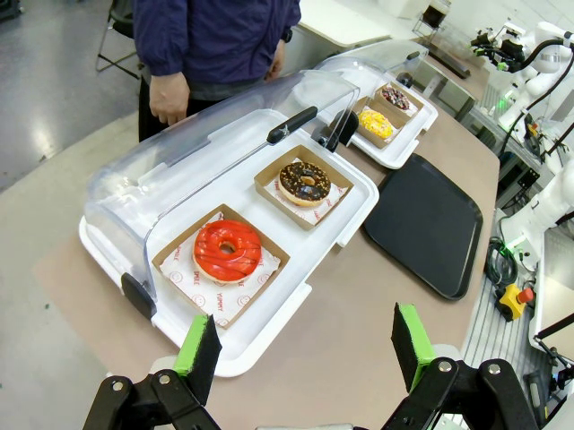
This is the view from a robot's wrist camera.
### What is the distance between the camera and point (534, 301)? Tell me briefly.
It's roughly 81.8 centimeters from the lens.

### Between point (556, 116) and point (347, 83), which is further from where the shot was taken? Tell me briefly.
Point (556, 116) is deeper.

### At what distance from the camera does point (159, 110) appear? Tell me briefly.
Somewhere near 66.9 centimeters.

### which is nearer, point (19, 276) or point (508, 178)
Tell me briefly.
Point (19, 276), by the look of it.

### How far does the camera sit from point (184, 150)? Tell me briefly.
About 34.7 centimeters.

